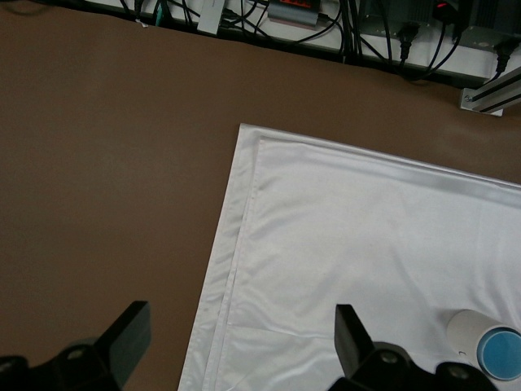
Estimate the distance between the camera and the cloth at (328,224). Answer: 0.588m
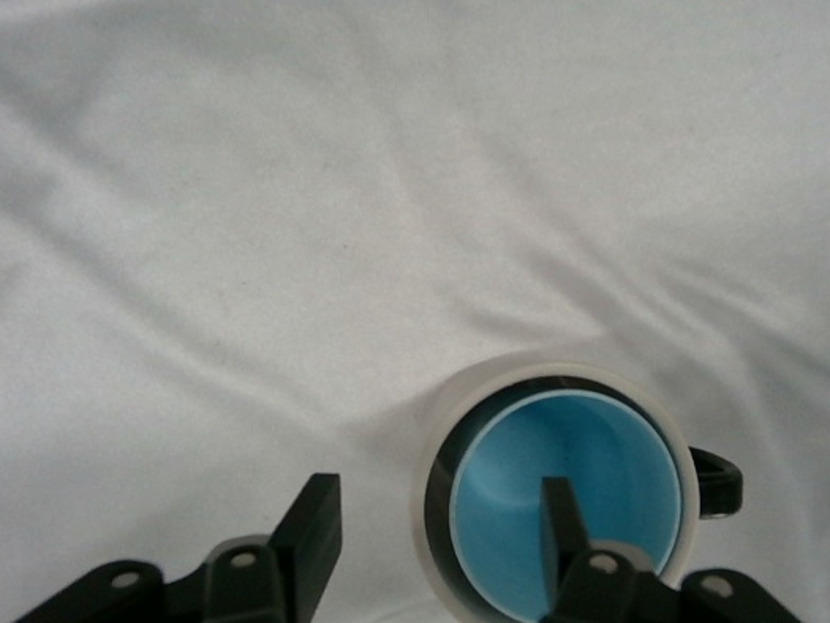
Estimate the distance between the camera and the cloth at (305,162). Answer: 0.274m
